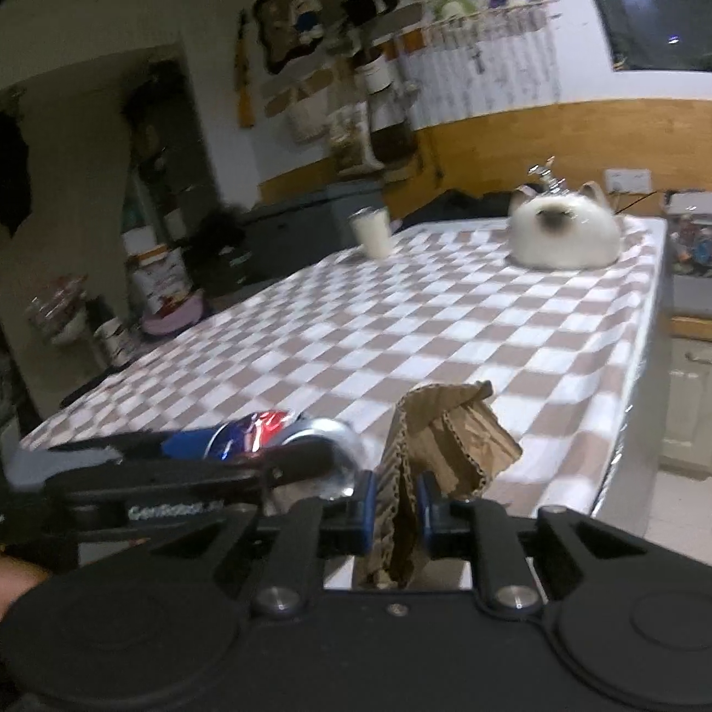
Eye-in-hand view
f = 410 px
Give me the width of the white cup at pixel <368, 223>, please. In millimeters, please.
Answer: 71 millimeters
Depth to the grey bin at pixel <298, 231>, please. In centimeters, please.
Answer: 170.9 centimeters
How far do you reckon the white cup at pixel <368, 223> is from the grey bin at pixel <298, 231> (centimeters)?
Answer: 108.1 centimeters
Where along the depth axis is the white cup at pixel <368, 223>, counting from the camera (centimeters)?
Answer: 76.8 centimeters
